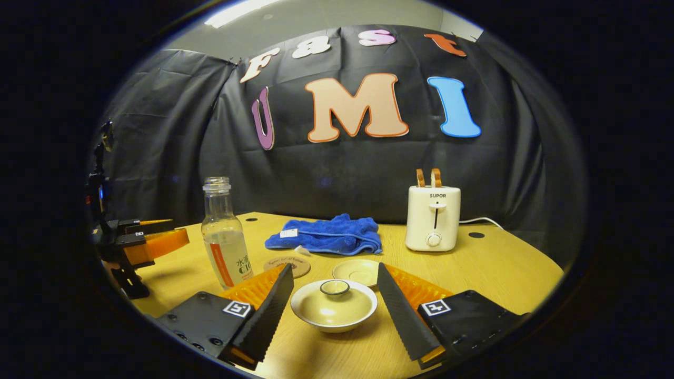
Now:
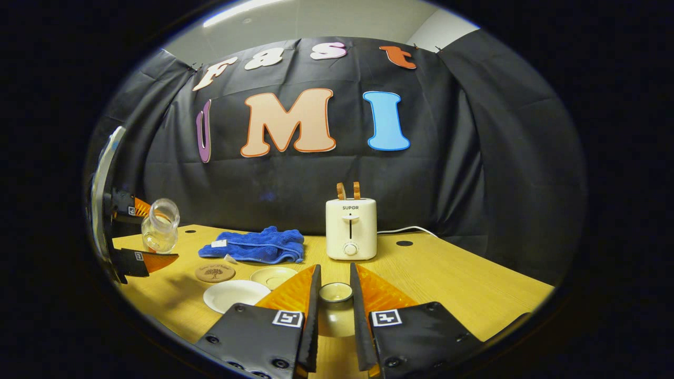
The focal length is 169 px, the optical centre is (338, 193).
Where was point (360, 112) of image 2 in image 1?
[428, 97]
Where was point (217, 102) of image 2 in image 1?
[272, 90]
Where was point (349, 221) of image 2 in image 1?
[436, 210]
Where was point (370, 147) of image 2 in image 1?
[443, 133]
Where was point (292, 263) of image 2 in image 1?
[370, 255]
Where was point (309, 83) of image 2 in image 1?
[369, 68]
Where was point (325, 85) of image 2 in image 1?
[387, 70]
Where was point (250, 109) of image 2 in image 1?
[312, 95]
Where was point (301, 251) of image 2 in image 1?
[379, 241]
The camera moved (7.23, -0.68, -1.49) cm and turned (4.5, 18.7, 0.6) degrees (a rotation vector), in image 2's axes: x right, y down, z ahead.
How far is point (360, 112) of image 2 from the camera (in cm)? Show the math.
Same point in image 1: (428, 97)
Lens distortion: too large to triangulate
Estimated depth ~ 58.5 cm
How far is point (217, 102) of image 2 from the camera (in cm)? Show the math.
Same point in image 1: (272, 90)
Lens distortion: too large to triangulate
Estimated depth ~ 53.3 cm
